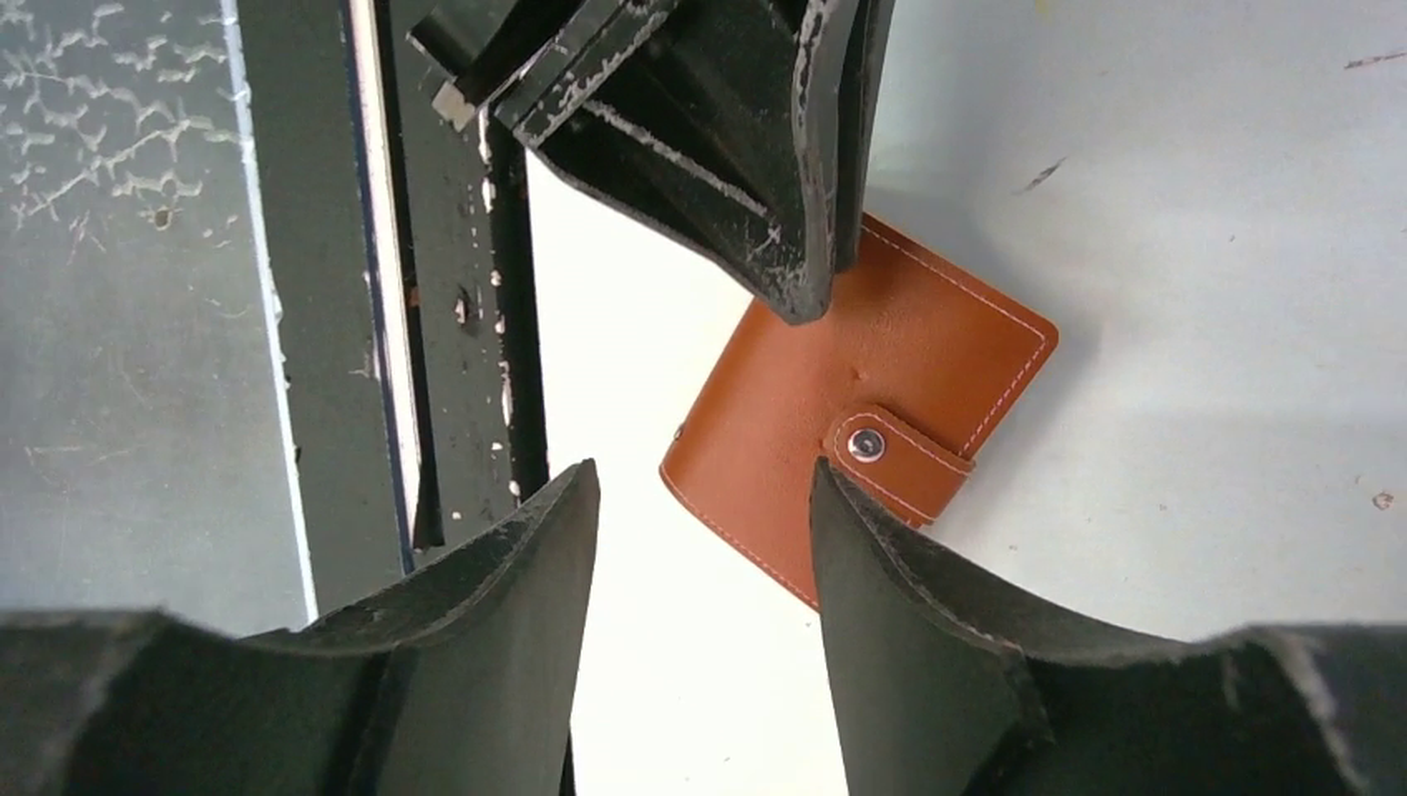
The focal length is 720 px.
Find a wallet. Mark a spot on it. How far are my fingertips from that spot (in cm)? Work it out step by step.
Where the fingertips would meet: pixel (701, 479), depth: about 14.9 cm
Wallet: pixel (876, 388), depth: about 19.5 cm
Forward = object depth - fingertip depth = 19.5 - 14.9 = 4.6 cm
Right of the fingertips: about 4.7 cm
Down from the fingertips: about -1.9 cm
Straight-line distance = sqrt(forward^2 + right^2 + down^2) = sqrt(4.6^2 + 4.7^2 + (-1.9)^2) = 6.8 cm
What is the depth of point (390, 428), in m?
0.295
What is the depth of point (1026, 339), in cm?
18.0
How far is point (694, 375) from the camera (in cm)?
24.2
